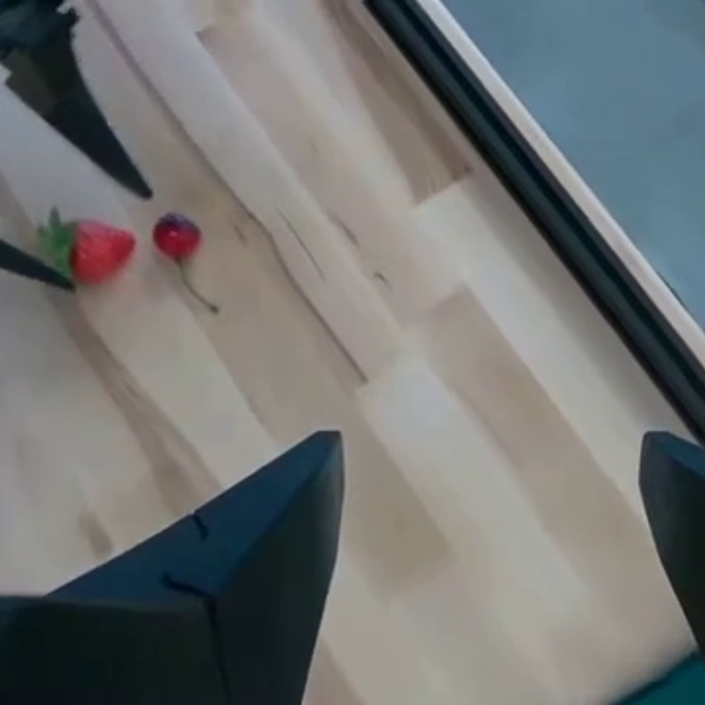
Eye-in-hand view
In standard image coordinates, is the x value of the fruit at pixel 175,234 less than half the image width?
Yes.
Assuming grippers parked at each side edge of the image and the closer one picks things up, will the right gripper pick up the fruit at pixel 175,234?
No.
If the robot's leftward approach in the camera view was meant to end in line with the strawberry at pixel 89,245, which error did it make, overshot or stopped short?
Stopped short.
